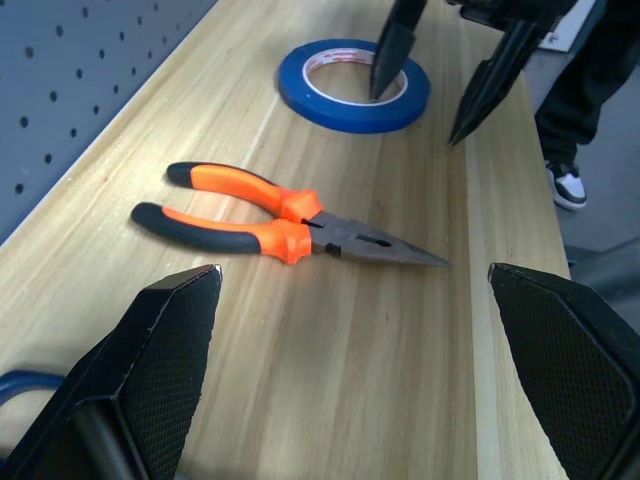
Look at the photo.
Input: Relative to the point at (78, 53), how far back does the point at (325, 21) sit, in meters?
Output: 0.141
Input: Relative to the point at (243, 422), how far back does the point at (371, 101) sit, in meters?
Output: 0.130
Input: Relative to the point at (250, 310), how far back does the point at (147, 117) sit, in meters?
Output: 0.078
Input: The point at (371, 101) to the point at (147, 117), how far, in meters?
Output: 0.157
